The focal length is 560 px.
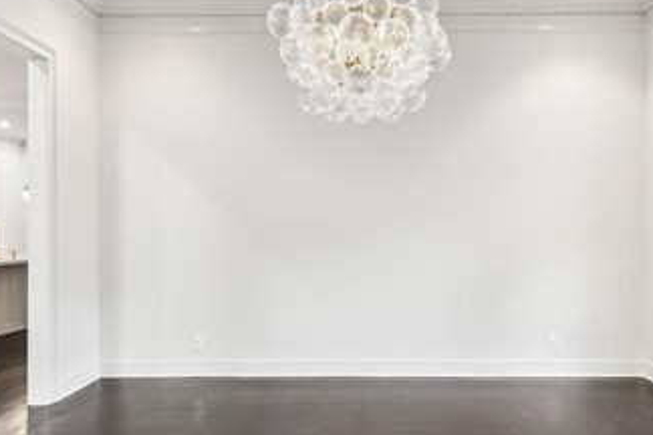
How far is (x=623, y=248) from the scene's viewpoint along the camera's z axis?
4.70m

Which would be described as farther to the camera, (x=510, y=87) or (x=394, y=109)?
(x=510, y=87)

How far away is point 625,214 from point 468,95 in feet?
5.74

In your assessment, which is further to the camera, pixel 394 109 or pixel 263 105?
pixel 263 105

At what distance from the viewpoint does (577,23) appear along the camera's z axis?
4.78 m

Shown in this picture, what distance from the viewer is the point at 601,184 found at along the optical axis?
475cm

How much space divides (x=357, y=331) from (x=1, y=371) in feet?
11.4

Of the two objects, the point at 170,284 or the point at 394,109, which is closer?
the point at 394,109

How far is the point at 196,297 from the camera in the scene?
5.15 meters

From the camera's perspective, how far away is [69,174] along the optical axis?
484cm

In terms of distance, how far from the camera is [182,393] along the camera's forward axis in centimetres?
464

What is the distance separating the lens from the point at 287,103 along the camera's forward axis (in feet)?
16.8

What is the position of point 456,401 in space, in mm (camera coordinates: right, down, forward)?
(1011, 1419, 4180)

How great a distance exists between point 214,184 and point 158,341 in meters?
1.48

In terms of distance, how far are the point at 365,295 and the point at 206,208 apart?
5.28ft

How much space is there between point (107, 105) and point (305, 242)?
7.03 feet

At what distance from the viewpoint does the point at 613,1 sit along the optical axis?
4.70 metres

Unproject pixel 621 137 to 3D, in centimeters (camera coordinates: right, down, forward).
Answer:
(263, -71, 474)

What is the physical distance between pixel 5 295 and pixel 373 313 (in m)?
5.39

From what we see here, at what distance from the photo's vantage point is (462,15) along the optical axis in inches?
193

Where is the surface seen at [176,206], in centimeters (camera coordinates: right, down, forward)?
(-130, -9, 520)
